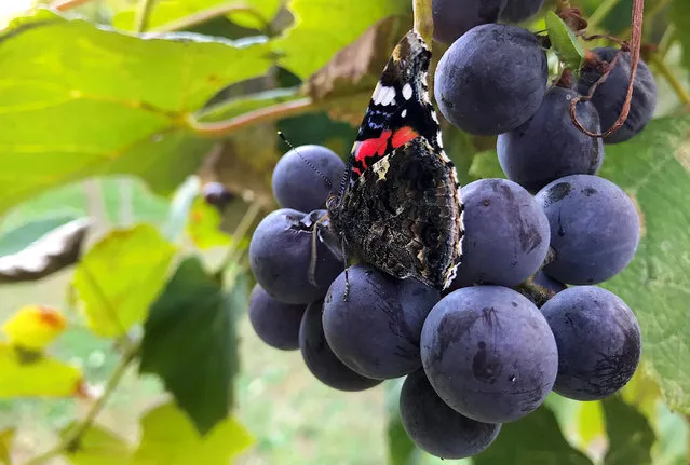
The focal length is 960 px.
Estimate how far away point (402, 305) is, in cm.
15.6
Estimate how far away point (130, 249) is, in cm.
31.9
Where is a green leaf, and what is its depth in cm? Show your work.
Location: (193, 343)
Edge pixels: (185, 259), (204, 432)
Span in pixels = sqrt((204 - 185)^2 + (432 - 259)^2) = 174 px
Physical span ≈ 5.1 cm
Depth = focal length * physical span / span in pixels = 960 * 5.1 / 174 = 28.1 cm
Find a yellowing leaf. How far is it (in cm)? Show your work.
Location: (122, 278)
Edge pixels: (91, 328), (153, 228)
Span in pixels = sqrt((153 - 91)^2 + (328 - 228)^2) = 118 px
Physical span ≈ 4.0 cm
Depth = focal length * physical span / span in pixels = 960 * 4.0 / 118 = 32.5 cm
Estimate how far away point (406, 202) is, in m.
0.167
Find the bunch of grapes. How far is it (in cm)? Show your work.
Location: (502, 265)
Edge pixels: (347, 388), (648, 71)
Span in pixels = sqrt((648 - 347)^2 + (388 - 71)^2) = 437 px
Physical span ≈ 7.2 cm
Depth = focal length * physical span / span in pixels = 960 * 7.2 / 437 = 15.8 cm
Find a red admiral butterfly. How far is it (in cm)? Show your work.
Location: (401, 179)
Edge pixels: (398, 43), (403, 276)
Span in pixels = sqrt((403 - 398)^2 + (276 - 43)^2) = 233 px
Physical span ≈ 4.0 cm
Depth = focal length * physical span / span in pixels = 960 * 4.0 / 233 = 16.5 cm
